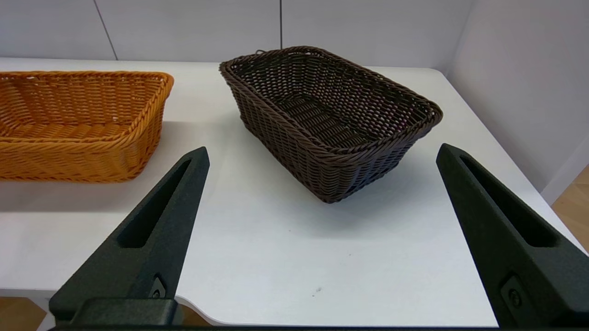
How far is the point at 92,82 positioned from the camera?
0.47 m

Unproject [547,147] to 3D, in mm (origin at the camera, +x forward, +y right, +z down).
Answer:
(431, 369, -28)

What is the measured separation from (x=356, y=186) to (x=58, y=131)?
49.1cm

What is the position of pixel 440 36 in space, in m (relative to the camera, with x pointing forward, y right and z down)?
(0.688, 0.338, -0.306)

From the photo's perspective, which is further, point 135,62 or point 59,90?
point 135,62

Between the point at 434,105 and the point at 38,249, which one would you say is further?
the point at 434,105

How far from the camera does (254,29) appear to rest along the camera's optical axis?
69.1 cm

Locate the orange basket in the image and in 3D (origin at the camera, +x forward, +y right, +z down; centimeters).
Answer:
(83, 156), at (34.0, -24.4, -1.3)

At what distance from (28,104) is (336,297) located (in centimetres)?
56.9

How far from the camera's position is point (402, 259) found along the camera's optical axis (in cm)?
30.8

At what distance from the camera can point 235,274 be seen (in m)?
0.29

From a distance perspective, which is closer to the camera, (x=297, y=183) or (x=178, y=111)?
(x=297, y=183)

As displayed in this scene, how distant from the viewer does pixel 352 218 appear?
35.2 centimetres

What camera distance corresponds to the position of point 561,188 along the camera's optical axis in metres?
0.43

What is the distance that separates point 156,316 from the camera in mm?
58

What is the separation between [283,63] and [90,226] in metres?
0.39

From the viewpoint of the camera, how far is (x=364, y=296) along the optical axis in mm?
275

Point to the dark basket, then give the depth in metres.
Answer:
(295,138), 0.328 metres

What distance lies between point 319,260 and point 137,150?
26.0 centimetres
